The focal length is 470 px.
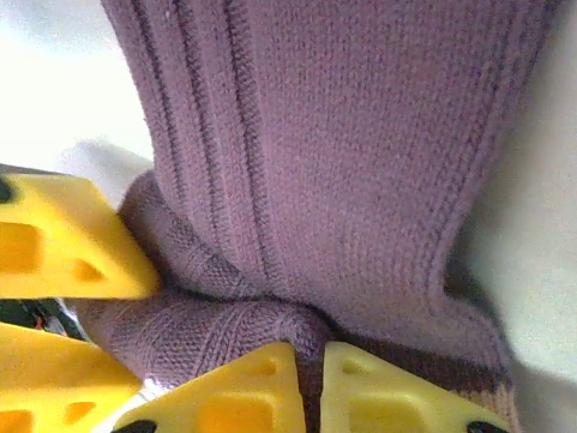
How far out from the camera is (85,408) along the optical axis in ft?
0.365

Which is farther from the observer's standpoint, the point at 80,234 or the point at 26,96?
the point at 26,96

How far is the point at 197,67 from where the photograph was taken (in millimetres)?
83

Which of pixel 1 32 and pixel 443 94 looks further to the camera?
pixel 1 32

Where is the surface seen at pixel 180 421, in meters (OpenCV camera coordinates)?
(-0.015, 0.028, 0.065)

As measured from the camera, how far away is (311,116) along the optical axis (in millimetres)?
73

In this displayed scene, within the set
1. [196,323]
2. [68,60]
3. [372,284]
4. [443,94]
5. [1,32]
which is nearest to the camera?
[443,94]

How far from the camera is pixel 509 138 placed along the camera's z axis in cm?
6.2

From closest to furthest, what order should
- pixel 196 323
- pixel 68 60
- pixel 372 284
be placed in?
pixel 372 284 < pixel 196 323 < pixel 68 60

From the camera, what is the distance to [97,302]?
123 mm

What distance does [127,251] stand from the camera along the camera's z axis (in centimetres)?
11.8

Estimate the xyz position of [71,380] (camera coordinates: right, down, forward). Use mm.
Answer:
(-50, 38, 111)

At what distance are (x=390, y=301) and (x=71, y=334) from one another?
43.2 centimetres

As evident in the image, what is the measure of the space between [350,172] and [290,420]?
0.121 ft

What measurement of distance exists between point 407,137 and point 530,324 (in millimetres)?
38

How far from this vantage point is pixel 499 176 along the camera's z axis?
2.60 inches

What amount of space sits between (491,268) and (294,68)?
0.045 m

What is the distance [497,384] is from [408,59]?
58mm

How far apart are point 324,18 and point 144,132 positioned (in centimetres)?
8.4

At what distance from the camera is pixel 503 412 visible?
83 mm

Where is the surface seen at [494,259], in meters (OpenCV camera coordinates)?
(0.033, 0.007, 0.074)

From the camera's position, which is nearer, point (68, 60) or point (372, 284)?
point (372, 284)

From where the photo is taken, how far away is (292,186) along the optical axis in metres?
0.082
